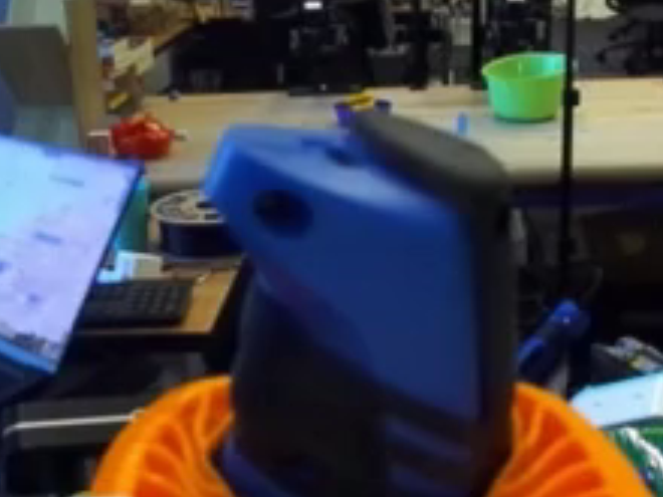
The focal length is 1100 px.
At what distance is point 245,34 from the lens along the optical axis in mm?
4152

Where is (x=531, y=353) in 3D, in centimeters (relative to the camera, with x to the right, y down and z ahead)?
(21.3, 11.3, 116.4)

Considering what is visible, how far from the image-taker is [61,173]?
1172 mm

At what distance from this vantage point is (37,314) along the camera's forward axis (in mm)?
1124

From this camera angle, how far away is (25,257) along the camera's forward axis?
1.164 metres

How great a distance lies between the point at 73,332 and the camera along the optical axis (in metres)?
1.096

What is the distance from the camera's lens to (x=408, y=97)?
2909 mm

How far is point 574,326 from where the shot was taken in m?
1.149

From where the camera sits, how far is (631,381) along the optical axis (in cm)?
101.4

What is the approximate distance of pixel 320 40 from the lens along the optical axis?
305.7 centimetres

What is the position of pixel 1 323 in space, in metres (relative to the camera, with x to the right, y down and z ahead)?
(-0.344, 0.080, 1.154)

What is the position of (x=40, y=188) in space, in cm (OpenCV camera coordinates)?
(-30.8, -6.3, 118.3)
